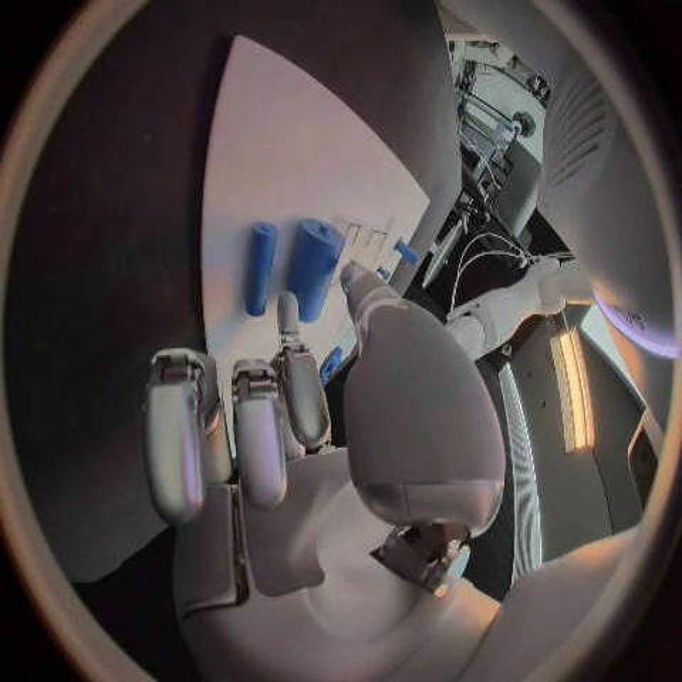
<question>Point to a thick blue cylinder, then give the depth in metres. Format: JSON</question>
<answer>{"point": [317, 263], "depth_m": 0.123}</answer>
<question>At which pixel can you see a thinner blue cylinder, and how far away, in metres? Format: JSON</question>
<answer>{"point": [259, 266], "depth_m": 0.101}</answer>
